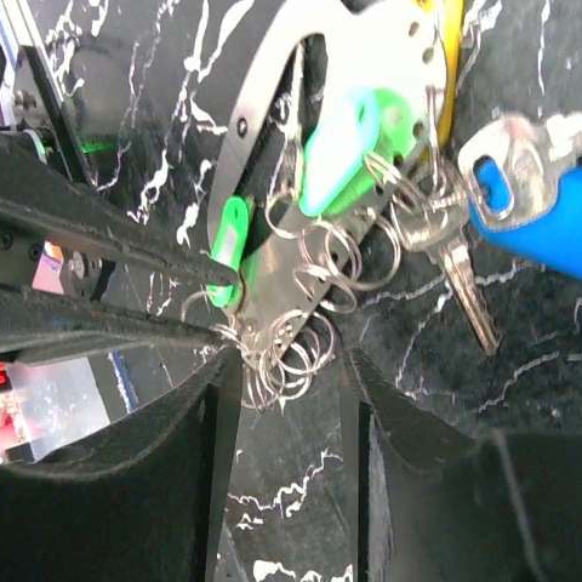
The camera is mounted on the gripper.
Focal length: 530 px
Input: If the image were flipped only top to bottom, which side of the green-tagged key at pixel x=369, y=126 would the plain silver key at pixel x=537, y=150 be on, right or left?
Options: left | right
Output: right
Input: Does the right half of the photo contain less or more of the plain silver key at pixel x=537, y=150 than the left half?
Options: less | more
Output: more
